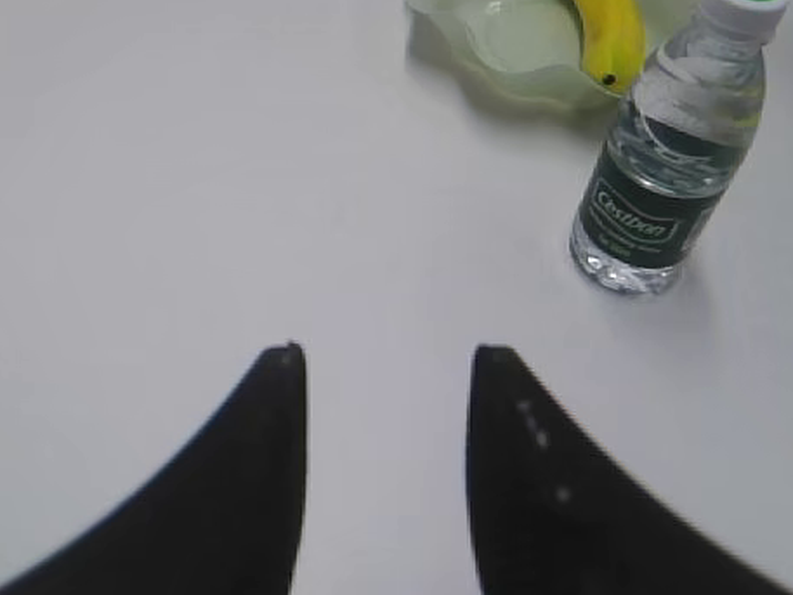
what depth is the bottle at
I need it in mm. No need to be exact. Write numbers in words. three hundred sixty-four millimetres
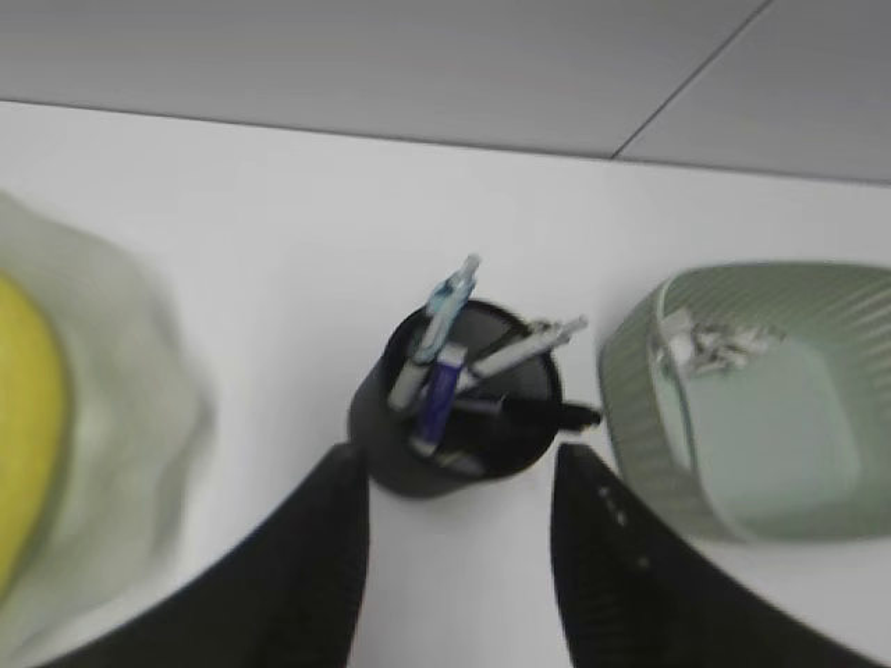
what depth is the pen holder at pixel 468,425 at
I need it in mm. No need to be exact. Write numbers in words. three hundred eighteen millimetres
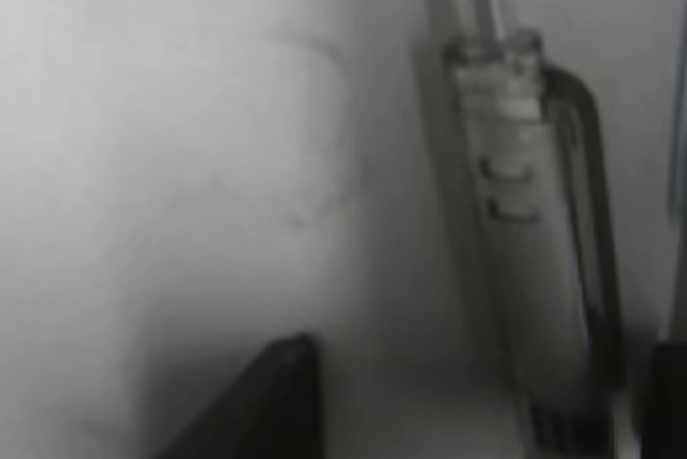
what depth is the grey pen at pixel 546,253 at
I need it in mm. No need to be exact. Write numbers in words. one hundred ten millimetres
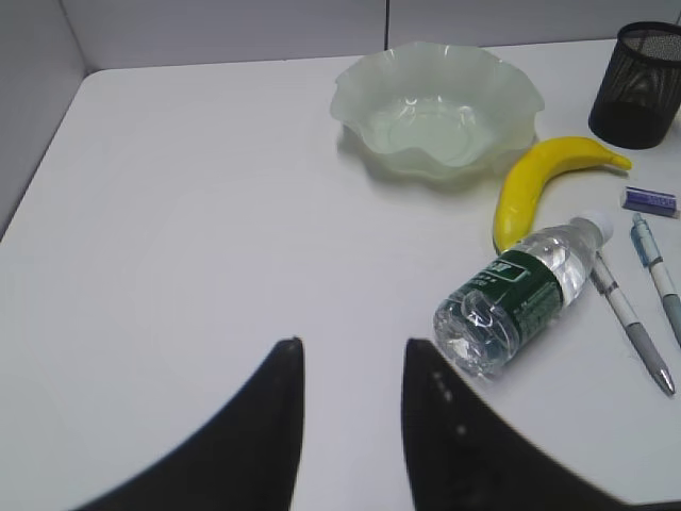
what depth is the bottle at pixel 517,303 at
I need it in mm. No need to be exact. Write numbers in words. three hundred forty-four millimetres
